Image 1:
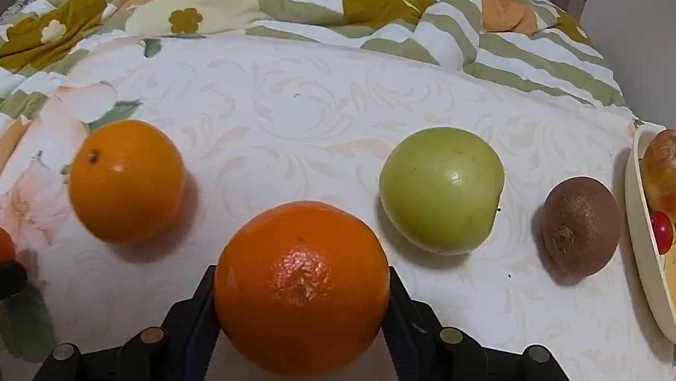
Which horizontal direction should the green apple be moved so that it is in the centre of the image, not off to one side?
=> left
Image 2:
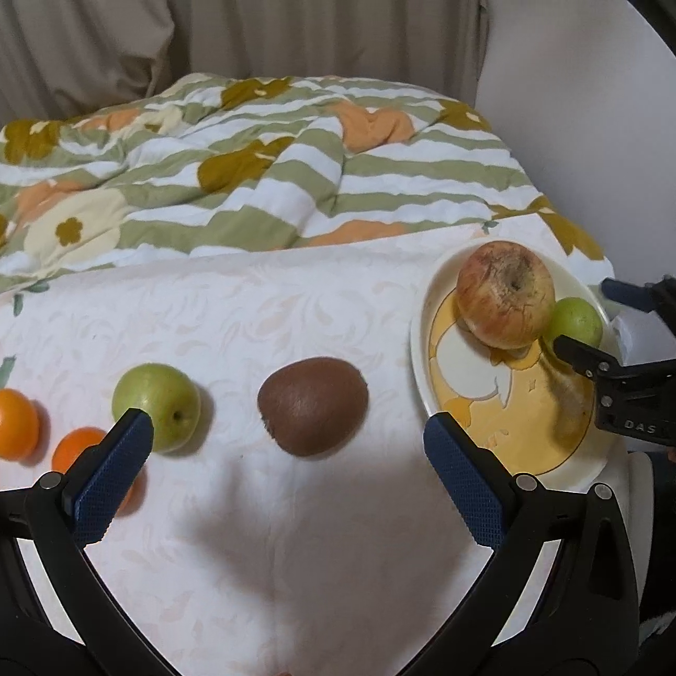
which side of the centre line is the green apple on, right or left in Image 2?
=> left
